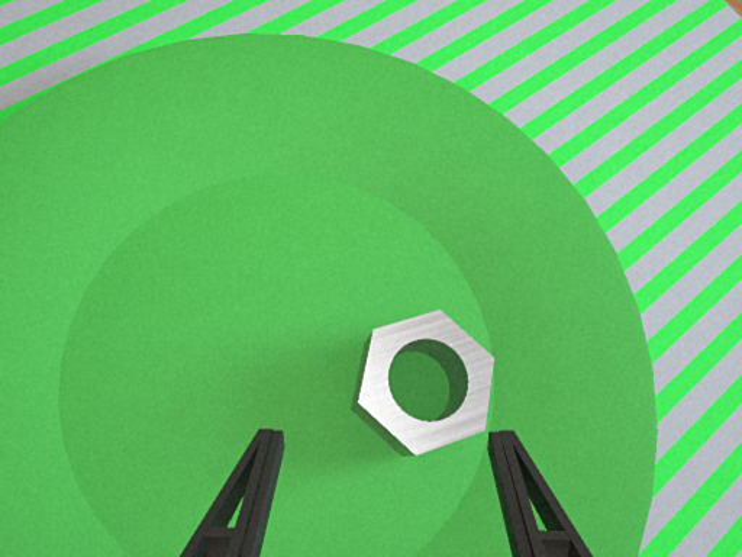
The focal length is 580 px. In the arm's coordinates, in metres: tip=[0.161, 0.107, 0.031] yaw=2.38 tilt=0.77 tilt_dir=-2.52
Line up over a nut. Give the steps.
Nut: at (458, 370)
Going straight down, the gripper lands at: (338, 452)
Offset right in the image ≈ 0.036 m
Offset up in the image ≈ 0.025 m
Image right, in the arm's axes = (cos(yaw), sin(yaw)) = (cos(2.38), sin(2.38)) = (-0.724, 0.690)
Image up, in the arm's axes = (-sin(yaw), cos(yaw)) = (-0.690, -0.724)
Move = offset right × image right + offset up × image up = 0.036 × (-0.724, 0.690) + 0.025 × (-0.690, -0.724) = (-0.043, 0.007) m
Goal = tip + move = (0.161, 0.107) + (-0.043, 0.007) = (0.118, 0.114) m
Distance to move = √((-0.043)² + 0.007²) = 0.044 m
Lined up to begin with (within 0.02 m)? 0.044 ≥ 0.02, so no
